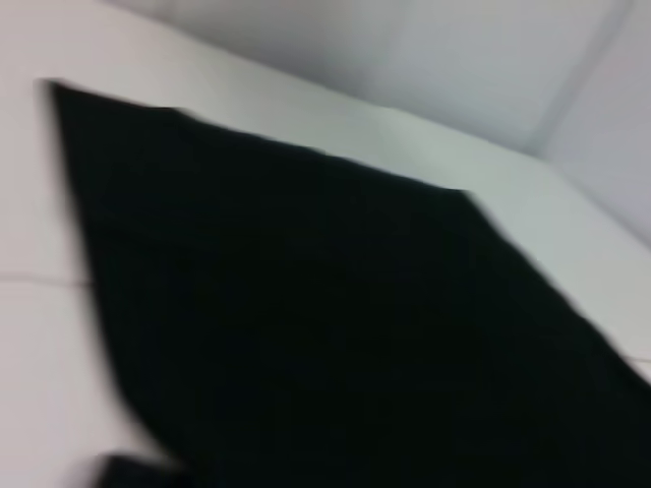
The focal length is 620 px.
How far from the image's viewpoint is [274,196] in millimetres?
567

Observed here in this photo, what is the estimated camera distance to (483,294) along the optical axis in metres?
0.598

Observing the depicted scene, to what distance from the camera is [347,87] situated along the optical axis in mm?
1024

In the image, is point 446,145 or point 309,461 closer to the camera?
point 309,461

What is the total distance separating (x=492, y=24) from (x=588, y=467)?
816 mm

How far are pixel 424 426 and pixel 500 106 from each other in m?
0.901

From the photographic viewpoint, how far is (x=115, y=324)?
350 mm

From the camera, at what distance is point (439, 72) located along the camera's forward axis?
1073mm

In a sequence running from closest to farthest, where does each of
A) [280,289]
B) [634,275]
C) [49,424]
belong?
[49,424], [280,289], [634,275]

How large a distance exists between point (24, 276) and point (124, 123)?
0.787 ft

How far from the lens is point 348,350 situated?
42.6 cm

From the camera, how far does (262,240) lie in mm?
493

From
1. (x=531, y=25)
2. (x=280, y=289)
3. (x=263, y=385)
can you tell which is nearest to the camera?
(x=263, y=385)

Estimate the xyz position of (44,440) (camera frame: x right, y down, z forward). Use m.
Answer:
(-0.120, 0.085, 0.274)

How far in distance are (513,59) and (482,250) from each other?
563 mm

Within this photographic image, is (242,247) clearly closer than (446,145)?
Yes

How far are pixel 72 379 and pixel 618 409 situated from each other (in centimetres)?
44.2

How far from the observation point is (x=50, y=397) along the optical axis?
0.964 ft

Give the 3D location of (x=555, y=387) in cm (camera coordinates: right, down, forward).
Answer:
(19.4, 11.6, 51.3)

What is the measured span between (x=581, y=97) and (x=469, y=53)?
26.5 cm

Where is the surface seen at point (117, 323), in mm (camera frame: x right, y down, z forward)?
(-114, 43, 352)

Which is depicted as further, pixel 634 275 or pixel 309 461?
pixel 634 275

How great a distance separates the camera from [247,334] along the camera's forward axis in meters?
0.391
